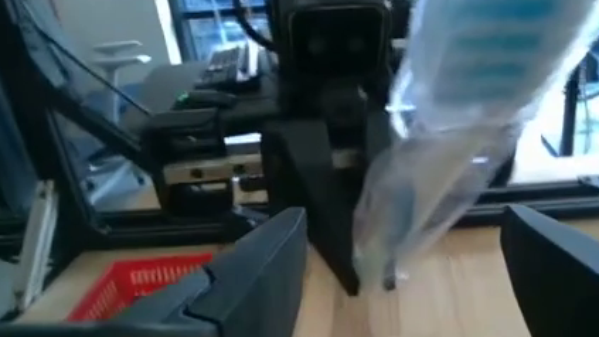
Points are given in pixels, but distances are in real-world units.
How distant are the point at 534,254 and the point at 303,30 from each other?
15.2 centimetres

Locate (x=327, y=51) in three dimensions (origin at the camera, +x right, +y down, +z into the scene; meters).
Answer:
(0.014, -0.056, 0.215)

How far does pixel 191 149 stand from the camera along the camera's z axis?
0.782ft

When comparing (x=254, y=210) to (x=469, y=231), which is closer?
(x=469, y=231)

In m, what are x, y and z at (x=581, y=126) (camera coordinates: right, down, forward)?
(1.884, -0.275, 2.803)

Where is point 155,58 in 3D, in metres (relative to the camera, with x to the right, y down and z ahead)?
(-1.014, -0.790, 3.411)

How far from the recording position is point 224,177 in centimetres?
23.8

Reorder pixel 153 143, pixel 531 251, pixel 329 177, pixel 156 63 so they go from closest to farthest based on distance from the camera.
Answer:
1. pixel 531 251
2. pixel 329 177
3. pixel 153 143
4. pixel 156 63

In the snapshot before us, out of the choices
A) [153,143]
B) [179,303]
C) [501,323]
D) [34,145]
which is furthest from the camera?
[34,145]

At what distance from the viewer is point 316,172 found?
195mm

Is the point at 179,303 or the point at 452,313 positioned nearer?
the point at 179,303

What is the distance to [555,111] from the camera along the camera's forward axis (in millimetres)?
2899

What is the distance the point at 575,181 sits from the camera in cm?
58.7

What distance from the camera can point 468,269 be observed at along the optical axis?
498mm

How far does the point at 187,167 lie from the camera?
0.765 feet

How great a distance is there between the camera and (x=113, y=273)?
20.32 inches

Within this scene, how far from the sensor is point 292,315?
0.094 m

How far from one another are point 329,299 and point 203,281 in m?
0.445

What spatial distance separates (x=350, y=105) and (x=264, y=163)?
51 millimetres

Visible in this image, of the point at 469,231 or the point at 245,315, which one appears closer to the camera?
the point at 245,315

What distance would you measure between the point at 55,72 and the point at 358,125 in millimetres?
475

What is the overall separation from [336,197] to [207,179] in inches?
3.16

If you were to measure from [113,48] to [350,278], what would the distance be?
9.293 ft
